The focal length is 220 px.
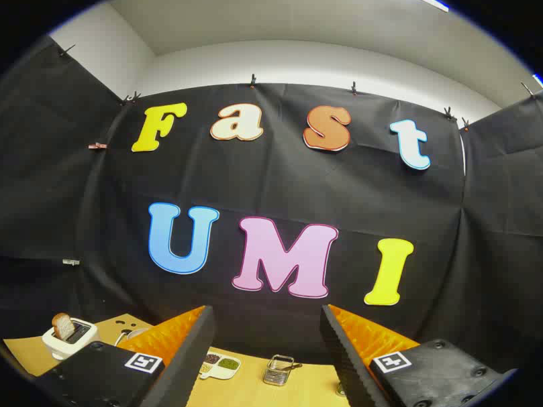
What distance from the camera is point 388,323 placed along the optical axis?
608mm

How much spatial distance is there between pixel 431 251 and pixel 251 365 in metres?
0.802

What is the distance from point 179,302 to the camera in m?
0.732

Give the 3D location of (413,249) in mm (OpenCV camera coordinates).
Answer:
(512, 176, 655)

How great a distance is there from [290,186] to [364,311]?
57.7 cm

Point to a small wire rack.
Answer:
(274, 368)

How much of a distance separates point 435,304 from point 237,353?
797 millimetres

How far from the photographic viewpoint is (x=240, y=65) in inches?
40.00

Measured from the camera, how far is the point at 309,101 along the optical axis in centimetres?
84.3

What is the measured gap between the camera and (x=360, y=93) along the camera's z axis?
0.822 m

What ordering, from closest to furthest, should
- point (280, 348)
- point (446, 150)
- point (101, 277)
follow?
1. point (280, 348)
2. point (446, 150)
3. point (101, 277)

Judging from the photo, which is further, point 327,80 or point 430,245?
point 327,80

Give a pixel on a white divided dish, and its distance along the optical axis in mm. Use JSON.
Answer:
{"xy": [219, 366], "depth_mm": 498}

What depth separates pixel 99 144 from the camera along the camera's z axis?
3.066 ft

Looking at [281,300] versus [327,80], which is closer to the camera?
[281,300]

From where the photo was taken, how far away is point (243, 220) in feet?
2.490

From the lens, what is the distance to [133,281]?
78.4cm

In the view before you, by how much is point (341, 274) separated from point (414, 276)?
0.942ft

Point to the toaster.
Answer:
(68, 336)

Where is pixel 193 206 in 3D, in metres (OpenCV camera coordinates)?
(-0.296, 0.008, 0.804)
